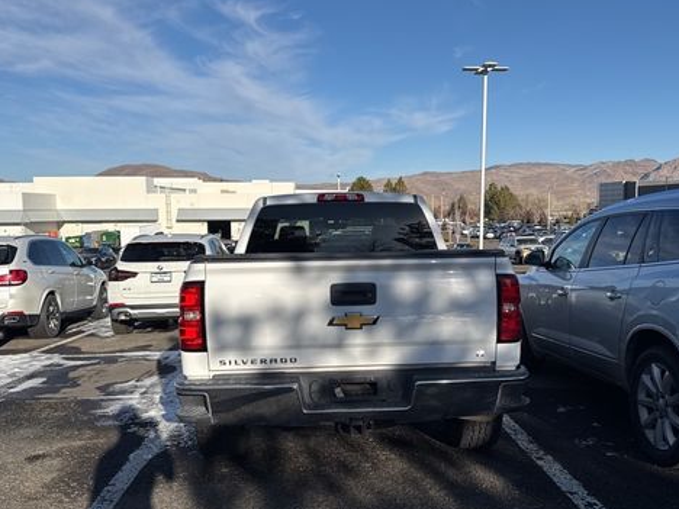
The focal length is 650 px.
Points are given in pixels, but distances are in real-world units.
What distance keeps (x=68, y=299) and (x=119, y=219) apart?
56398 millimetres

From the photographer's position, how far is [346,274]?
3.73 meters

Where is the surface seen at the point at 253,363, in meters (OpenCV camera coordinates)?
(-0.50, 0.63, 3.74)

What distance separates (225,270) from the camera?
3670mm

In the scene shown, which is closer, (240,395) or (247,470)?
(240,395)

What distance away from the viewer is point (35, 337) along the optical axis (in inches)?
404

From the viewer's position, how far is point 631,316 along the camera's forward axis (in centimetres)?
462

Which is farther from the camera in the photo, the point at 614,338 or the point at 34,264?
the point at 34,264

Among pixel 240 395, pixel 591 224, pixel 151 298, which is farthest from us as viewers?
pixel 151 298

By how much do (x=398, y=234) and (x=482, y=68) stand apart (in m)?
23.9

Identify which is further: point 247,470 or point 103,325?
point 103,325

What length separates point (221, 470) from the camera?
4.38 m

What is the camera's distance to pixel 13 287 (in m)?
9.56

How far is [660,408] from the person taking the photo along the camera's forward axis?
429cm

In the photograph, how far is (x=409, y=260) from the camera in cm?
375

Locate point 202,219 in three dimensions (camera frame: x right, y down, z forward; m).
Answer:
(-13.21, -3.35, 63.01)

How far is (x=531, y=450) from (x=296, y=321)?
2.17 m

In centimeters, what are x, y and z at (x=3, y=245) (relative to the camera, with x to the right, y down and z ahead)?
(-502, -13, 985)

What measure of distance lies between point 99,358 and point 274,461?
4.84 m

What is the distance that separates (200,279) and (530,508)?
7.58 ft

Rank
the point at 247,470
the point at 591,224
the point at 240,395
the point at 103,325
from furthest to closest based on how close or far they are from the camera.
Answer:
1. the point at 103,325
2. the point at 591,224
3. the point at 247,470
4. the point at 240,395

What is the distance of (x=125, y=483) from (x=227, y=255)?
167 cm

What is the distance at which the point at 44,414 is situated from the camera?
5.93 m
